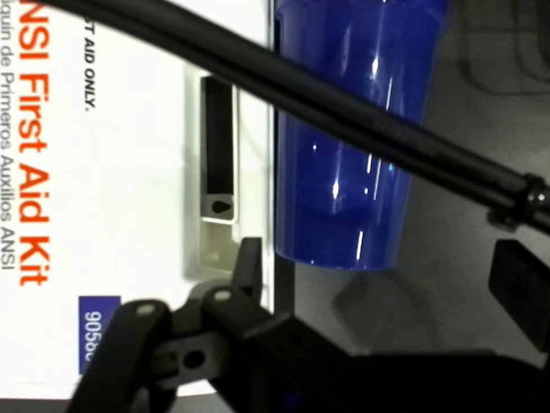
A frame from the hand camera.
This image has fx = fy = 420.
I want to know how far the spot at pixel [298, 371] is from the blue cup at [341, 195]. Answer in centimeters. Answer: about 11.9 centimeters
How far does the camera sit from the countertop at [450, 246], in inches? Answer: about 9.8 inches
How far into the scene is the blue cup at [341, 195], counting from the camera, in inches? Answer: about 7.5 inches
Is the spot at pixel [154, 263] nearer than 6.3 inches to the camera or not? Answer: no
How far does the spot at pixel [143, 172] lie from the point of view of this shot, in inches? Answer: about 8.1 inches
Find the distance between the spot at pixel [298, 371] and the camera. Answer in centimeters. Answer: about 8.1 centimeters
